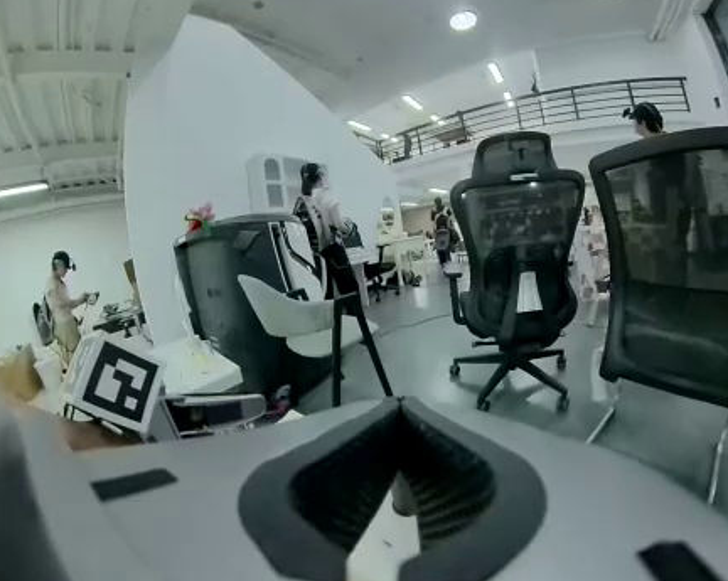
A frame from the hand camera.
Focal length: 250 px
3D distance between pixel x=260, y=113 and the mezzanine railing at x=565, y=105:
5.7 m
